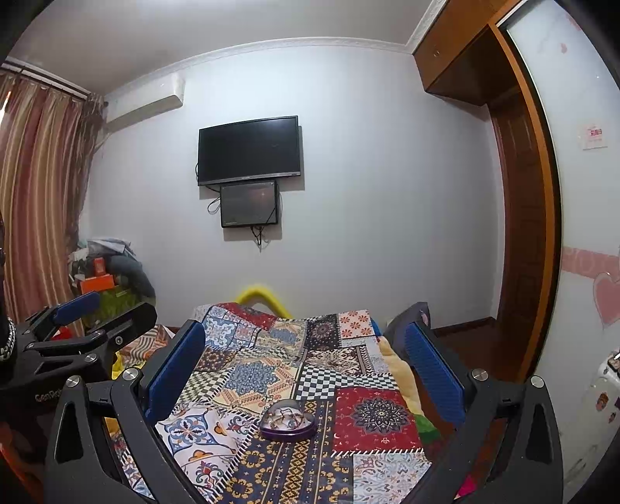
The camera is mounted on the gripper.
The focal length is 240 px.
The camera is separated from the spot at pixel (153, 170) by 154.8 cm.
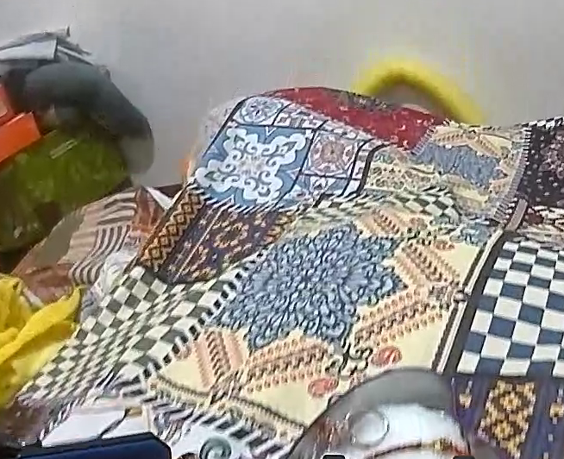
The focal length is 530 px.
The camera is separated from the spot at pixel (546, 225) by 49.8 cm.
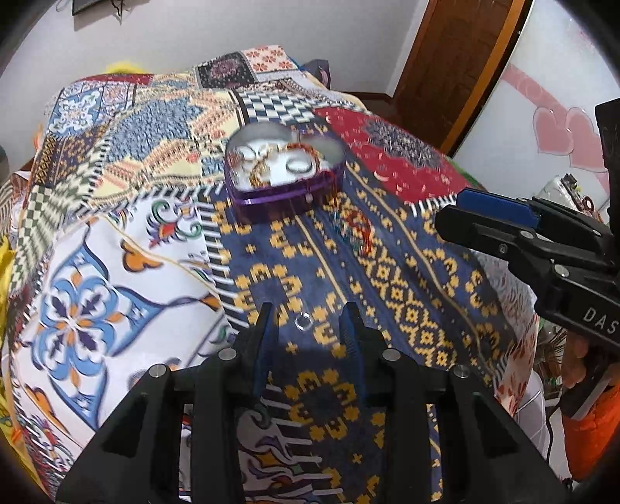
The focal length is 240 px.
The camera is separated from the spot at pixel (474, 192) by 12.4 cm.
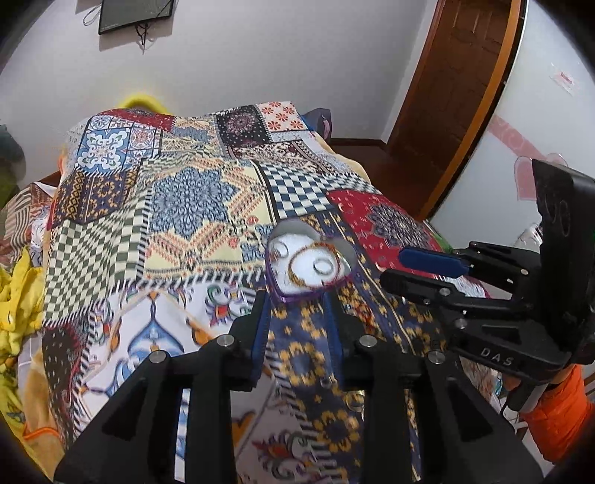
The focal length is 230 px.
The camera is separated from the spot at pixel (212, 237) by 24.8 cm.
